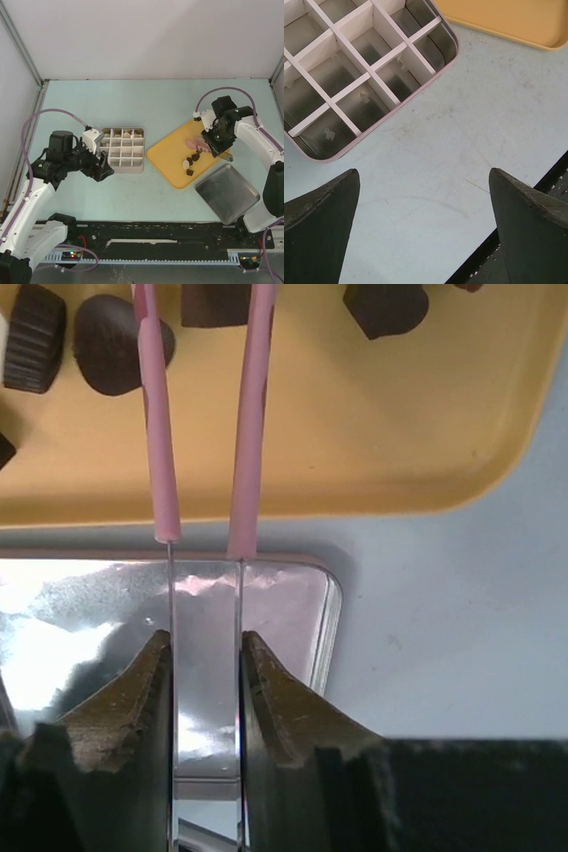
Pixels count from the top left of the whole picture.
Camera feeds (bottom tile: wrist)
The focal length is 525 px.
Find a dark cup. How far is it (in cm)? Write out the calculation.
Position in the image: (35, 337)
Edges: (8, 335), (64, 342)
Size in the image = √((64 − 8)² + (342 − 335)²) = 56 px
Actual size ≈ 1.8 cm
Distance from the camera = focal length × actual size ÷ size in the image = 525 × 1.8 ÷ 56 = 16.9 cm
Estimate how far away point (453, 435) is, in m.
0.210
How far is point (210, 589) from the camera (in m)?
0.255
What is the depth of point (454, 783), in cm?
3.2
